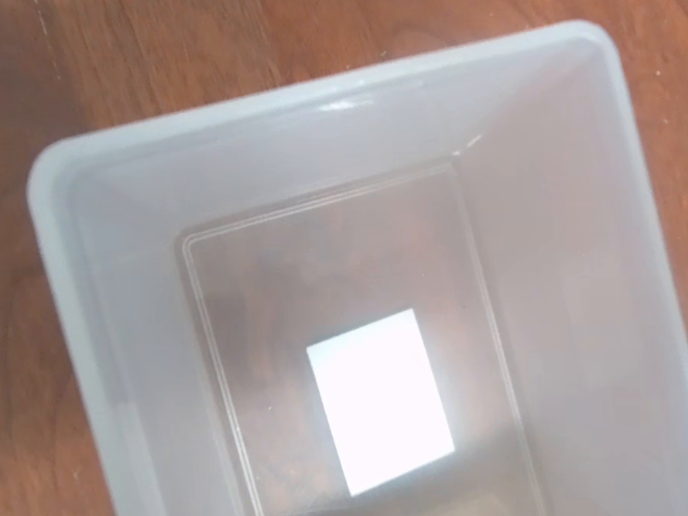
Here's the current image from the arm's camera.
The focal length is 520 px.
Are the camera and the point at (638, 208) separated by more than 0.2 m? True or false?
false
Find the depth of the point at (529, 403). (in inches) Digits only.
6.5
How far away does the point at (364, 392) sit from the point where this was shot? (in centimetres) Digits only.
16.5
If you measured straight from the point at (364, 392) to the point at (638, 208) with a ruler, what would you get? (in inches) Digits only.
3.8
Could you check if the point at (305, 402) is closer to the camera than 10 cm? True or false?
false
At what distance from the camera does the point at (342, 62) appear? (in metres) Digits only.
0.170
